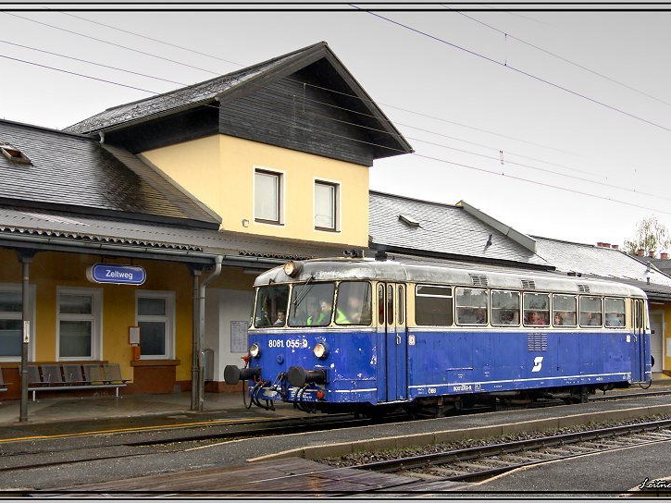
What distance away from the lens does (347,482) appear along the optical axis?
30.1 ft

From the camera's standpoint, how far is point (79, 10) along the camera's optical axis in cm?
984

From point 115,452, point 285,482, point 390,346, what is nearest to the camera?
point 285,482

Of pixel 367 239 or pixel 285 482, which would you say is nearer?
pixel 285 482

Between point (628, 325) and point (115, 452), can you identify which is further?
point (628, 325)

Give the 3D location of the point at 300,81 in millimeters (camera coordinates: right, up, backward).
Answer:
(-867, 4189, -22117)

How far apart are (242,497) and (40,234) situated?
25.5ft

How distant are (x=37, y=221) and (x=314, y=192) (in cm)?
819

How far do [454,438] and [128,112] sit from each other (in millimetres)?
14956

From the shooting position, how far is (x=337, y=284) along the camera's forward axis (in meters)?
14.3

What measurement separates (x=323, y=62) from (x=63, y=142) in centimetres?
654

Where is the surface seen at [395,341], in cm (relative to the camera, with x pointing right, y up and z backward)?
(96, -145, -1435)

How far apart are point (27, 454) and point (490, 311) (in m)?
8.47

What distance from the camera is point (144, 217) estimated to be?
18.7m

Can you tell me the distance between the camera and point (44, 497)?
815 centimetres

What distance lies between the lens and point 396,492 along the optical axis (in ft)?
28.6

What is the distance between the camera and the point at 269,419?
1603cm

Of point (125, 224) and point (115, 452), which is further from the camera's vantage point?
point (125, 224)

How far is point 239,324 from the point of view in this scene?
2130 cm

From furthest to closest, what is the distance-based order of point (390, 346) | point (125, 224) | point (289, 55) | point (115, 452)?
point (289, 55) > point (125, 224) > point (390, 346) > point (115, 452)

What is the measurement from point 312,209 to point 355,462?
11866mm

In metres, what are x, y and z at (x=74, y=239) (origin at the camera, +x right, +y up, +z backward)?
(-4.28, 0.19, -14.74)

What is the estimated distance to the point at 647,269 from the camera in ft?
127
